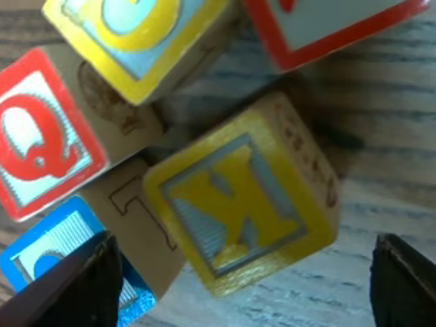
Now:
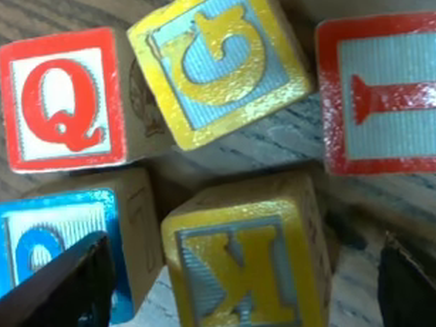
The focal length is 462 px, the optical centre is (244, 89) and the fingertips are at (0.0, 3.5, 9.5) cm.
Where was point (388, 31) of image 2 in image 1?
out of view
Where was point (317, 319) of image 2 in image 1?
[322, 220]
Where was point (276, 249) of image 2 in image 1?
[257, 166]
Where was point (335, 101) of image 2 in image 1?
out of view
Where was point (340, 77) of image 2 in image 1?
out of view
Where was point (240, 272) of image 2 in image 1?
[232, 201]
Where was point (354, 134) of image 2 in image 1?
[288, 23]
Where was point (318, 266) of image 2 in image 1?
[310, 170]
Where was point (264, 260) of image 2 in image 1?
[250, 181]
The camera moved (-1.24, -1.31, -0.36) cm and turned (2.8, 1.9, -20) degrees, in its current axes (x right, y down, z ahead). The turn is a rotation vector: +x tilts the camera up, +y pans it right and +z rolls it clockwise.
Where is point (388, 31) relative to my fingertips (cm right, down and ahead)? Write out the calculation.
Match in image 1: out of view, so can't triangulate
Estimated depth ~ 8.5 cm
Right of the camera = (x - centre x) * depth / focal length = (388 - 244) * 8.5 / 462 = 2.6 cm
Down from the camera = (y - centre y) * depth / focal length = (31 - 89) * 8.5 / 462 = -1.1 cm
Offset = (right, down, depth) - fingertips = (2.6, -1.1, 8.5) - (0.0, 3.5, 9.5) = (2.6, -4.6, -1.0) cm
If I closed now, would that point be between the fingertips? no
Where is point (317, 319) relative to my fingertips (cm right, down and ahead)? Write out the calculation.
Match in image 1: (322, 220)
Lens distortion: small
Without the rotation = (322, 220) rotated by (-2.8, -1.9, 20) degrees = (254, 260)
Parallax in x = 254 - 317 = -63 px
Pixels from centre = 254 - 244 = 10 px
Depth = (focal length * move right - pixels from centre * move ahead) / parallax = (462 * (-1.24) - 10 * (-0.36)) / (-63) = (-572.88 - (-3.6)) / (-63) = -569.28 / (-63) = 9.0 cm
Right of the camera = (x - centre x) * depth / focal length = (317 - 244) * 9.0 / 462 = 1.4 cm
Down from the camera = (y - centre y) * depth / focal length = (319 - 89) * 9.0 / 462 = 4.5 cm
Offset = (right, down, depth) - fingertips = (1.4, 4.5, 9.0) - (0.0, 3.5, 9.5) = (1.4, 1.0, -0.5) cm
If I closed now, would that point be between the fingertips? yes
